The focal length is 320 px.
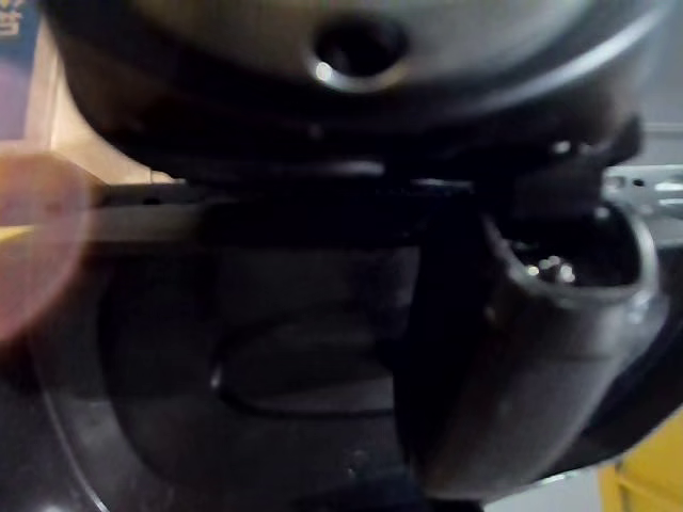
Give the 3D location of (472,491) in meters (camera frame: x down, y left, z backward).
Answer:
(0.046, -0.025, -0.068)

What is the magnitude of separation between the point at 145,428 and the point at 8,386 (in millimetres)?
55

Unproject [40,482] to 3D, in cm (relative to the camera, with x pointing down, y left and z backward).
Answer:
(6.3, 9.5, -9.2)

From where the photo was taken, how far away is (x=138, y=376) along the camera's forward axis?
0.12 meters

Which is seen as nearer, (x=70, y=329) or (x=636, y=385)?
(x=70, y=329)

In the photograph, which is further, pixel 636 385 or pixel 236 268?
pixel 636 385

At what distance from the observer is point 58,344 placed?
85 mm

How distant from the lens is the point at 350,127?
1.70 inches

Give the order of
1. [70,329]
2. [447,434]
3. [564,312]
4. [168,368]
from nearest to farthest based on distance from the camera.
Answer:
[564,312] < [447,434] < [70,329] < [168,368]

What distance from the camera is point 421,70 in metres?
0.04

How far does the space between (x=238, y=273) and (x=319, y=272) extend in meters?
0.02

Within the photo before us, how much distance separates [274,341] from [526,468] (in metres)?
0.08

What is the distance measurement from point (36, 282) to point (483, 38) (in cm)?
10.5

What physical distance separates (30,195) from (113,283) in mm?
31

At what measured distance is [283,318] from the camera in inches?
3.56

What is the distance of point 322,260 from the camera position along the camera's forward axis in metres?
0.08

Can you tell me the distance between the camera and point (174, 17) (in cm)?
3.6

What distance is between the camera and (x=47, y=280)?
0.07 meters

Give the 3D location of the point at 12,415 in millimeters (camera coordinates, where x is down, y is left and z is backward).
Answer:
(38, 93, -84)

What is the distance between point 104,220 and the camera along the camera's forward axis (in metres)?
0.07

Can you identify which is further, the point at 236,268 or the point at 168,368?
the point at 168,368

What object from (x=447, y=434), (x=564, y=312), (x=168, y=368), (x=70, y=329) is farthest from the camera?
(x=168, y=368)

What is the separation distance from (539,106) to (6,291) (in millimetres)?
116
